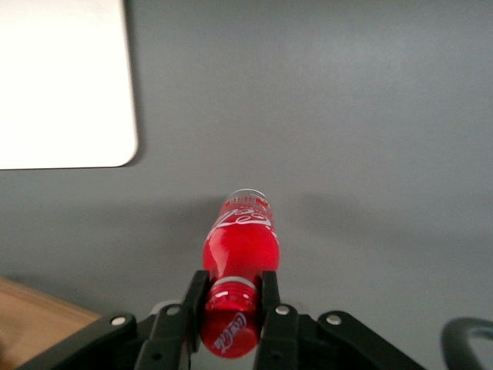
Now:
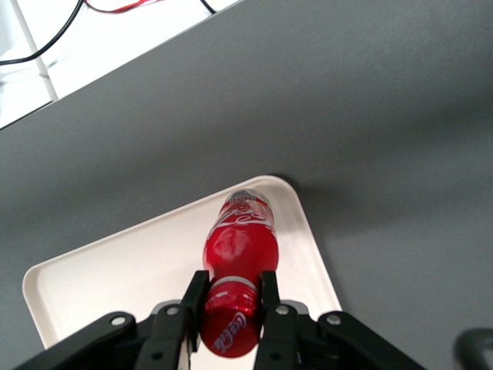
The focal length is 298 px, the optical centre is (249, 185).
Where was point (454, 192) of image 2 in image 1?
[230, 24]
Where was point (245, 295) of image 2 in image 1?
moved
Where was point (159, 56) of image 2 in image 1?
out of view
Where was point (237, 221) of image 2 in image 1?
moved
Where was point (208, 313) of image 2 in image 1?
on the gripper
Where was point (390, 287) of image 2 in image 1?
[170, 81]
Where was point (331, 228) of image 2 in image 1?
[143, 24]
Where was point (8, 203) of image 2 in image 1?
out of view
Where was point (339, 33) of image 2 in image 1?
out of view
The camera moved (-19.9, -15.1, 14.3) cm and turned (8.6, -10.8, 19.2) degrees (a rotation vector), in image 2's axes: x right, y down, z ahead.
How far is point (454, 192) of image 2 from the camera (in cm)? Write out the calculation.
Same point in image 1: (230, 24)
Lens distortion: small
Corrected for the turn = (230, 24) rotated by (-8.6, 10.8, -19.2) degrees = (244, 83)
Disparity in x = 244 - 454 = -210 px
Pixels from centre = 244 - 249 = -5 px
Depth = (focal length × move right - pixels from centre × move ahead) / disparity = (298 × (-19.9) - (-5) × 14.3) / (-210) = (-5930.2 - (-71.5)) / (-210) = -5858.7 / (-210) = 27.9 cm
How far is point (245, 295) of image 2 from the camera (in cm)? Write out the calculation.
Same point in image 1: it moved, so can't triangulate
Depth ≈ 12.2 cm
